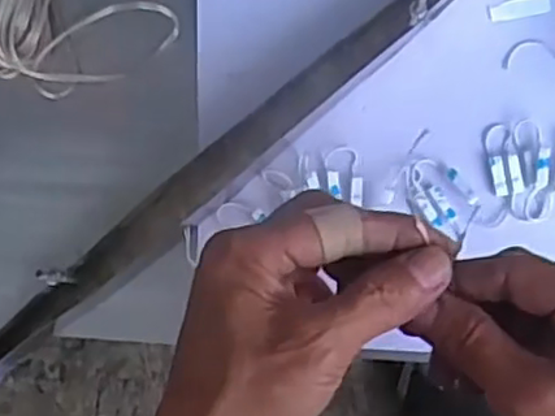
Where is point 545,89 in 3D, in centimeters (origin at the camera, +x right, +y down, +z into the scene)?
(17.4, -7.7, 53.6)

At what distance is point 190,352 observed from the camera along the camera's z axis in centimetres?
30.5

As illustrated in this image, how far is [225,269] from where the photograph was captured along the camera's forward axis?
30.0 cm

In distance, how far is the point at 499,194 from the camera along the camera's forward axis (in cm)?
52.3

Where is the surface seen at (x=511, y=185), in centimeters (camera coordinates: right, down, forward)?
(14.9, -1.4, 52.1)

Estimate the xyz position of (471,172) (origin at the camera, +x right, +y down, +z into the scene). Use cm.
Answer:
(12.4, -2.3, 52.5)

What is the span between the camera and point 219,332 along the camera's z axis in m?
0.29

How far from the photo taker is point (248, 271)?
0.30 metres

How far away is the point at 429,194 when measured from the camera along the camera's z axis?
20.62 inches

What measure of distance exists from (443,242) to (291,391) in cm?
8.5

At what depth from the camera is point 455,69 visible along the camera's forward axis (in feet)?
1.77

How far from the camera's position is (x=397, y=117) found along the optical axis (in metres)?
0.54

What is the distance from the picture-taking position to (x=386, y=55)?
54.2 centimetres
